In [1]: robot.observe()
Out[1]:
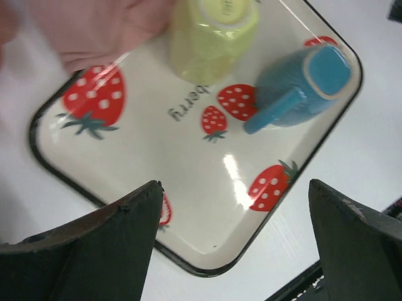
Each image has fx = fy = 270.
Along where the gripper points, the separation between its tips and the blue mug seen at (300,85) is 13 cm.
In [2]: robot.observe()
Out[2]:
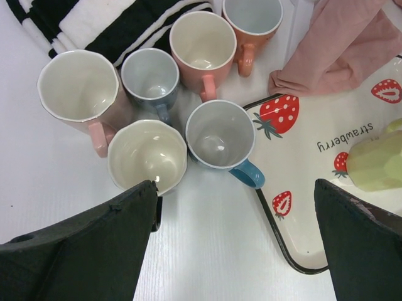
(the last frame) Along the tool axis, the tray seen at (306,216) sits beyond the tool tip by 10 cm.
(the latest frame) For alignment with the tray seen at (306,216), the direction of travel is right.
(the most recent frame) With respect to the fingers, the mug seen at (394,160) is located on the right.
